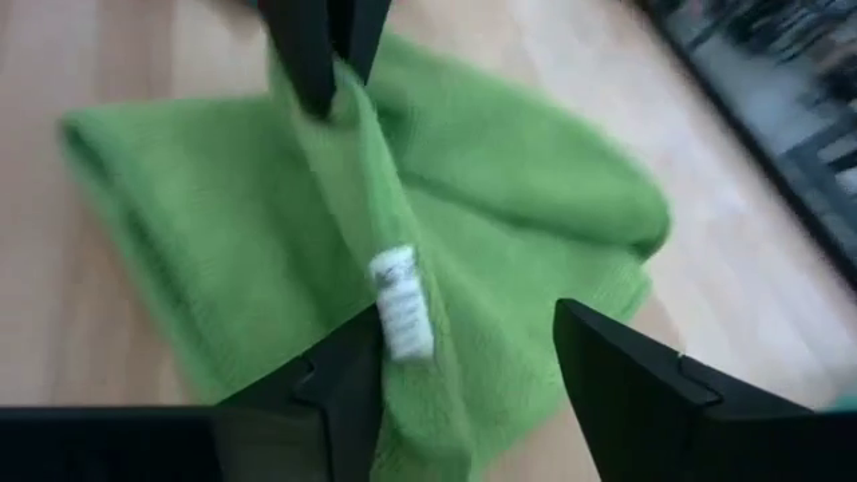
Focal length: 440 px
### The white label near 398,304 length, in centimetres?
It measures roughly 2.4 cm.

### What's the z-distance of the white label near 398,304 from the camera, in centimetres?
It's 8.9 cm away.

